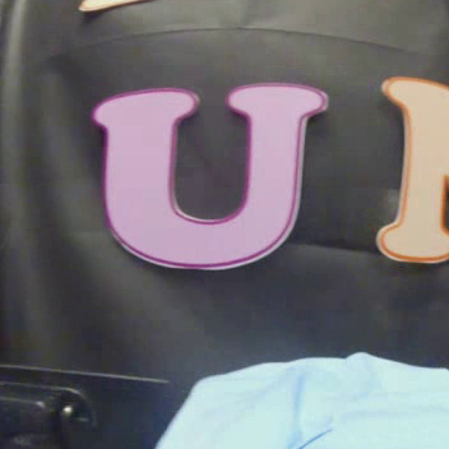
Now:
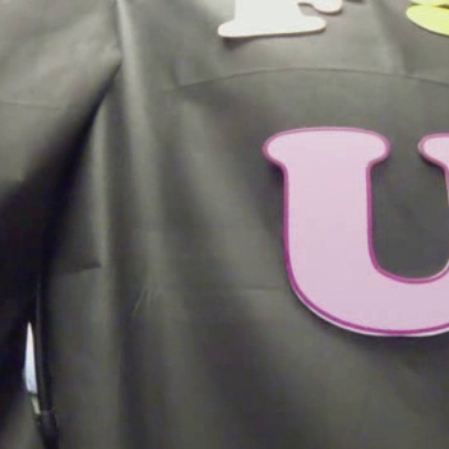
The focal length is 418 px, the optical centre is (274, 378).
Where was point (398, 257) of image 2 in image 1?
[197, 201]
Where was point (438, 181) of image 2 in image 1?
[242, 130]
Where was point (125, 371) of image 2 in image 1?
out of view
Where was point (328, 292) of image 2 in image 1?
[137, 232]
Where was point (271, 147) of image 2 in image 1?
[98, 112]
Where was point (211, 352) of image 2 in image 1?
[51, 282]
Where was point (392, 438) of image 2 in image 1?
[186, 353]
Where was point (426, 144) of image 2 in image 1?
[234, 96]
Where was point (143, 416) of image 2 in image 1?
[5, 332]
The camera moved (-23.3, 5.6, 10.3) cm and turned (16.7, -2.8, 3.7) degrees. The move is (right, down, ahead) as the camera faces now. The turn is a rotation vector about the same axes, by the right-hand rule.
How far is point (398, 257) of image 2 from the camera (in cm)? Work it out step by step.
Same point in image 1: (197, 201)
Lens distortion: too large to triangulate
Estimated depth ≈ 45.1 cm
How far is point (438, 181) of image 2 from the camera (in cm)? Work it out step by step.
Same point in image 1: (242, 130)
Lens distortion: too large to triangulate
Estimated depth ≈ 42.9 cm
